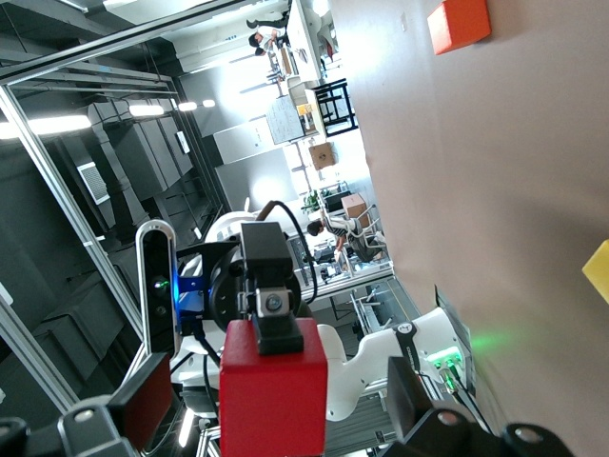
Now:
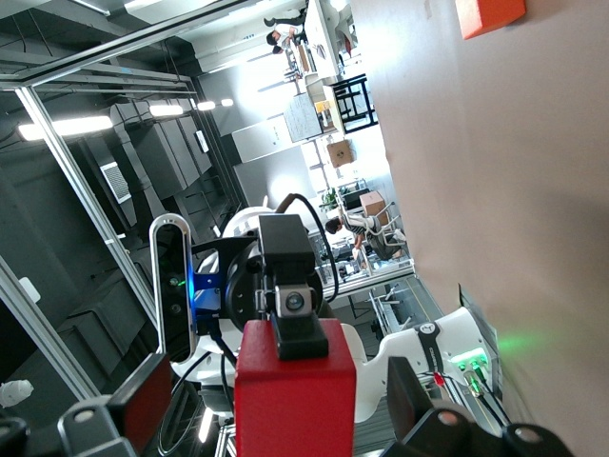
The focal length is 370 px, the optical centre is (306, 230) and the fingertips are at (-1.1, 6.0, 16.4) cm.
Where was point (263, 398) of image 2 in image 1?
[244, 389]
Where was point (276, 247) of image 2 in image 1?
[257, 253]
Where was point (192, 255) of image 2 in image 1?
[177, 259]
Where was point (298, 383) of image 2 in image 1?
[278, 372]
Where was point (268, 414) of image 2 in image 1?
[251, 401]
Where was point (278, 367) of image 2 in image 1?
[258, 361]
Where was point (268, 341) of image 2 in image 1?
[250, 338]
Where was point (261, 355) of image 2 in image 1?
[243, 351]
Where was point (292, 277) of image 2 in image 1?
[272, 280]
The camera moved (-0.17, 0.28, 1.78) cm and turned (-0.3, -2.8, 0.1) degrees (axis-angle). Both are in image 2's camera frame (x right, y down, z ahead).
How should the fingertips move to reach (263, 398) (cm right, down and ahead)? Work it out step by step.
In image 1: (244, 389)
Lens distortion: small
Corrected for the turn = (244, 389) rotated by (0.3, 2.8, -0.1) degrees = (263, 386)
Disparity in y = 386 - 398 = -12 px
Pixels from centre = 386 - 230 = 156 px
Depth = (focal length × move down - pixels from centre × move ahead) / disparity = (370 × 0.28 - 156 × 1.78) / (-12) = (103.6 - 277.68) / (-12) = -174.08 / (-12) = 14.5 cm
Right of the camera = (x - centre x) × depth / focal length = (263 - 306) × 14.5 / 370 = -1.7 cm
Down from the camera = (y - centre y) × depth / focal length = (398 - 230) × 14.5 / 370 = 6.6 cm
From the fingertips = (right, down, depth) - fingertips = (-1.7, 6.6, 14.5) - (-1.1, 6.0, 16.4) = (-0.6, 0.6, -1.9) cm
Would closing now pinch that exact spot? yes
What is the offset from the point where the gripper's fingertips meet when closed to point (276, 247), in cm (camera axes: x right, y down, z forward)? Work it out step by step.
In image 1: (257, 253)
Lens distortion: small
Corrected for the turn = (257, 253) rotated by (0.3, 2.8, -0.1) degrees = (275, 251)
Disparity in y = 251 - 247 = 4 px, too small to triangulate
Depth ≈ 19.3 cm
Right of the camera = (x - centre x) × depth / focal length = (276 - 306) × 19.3 / 370 = -1.6 cm
Down from the camera = (y - centre y) × depth / focal length = (247 - 230) × 19.3 / 370 = 0.9 cm
From the fingertips = (right, down, depth) - fingertips = (-1.6, 0.9, 19.3) - (-1.1, 6.0, 16.4) = (-0.5, -5.1, 2.9) cm
Would closing now pinch that exact spot? no
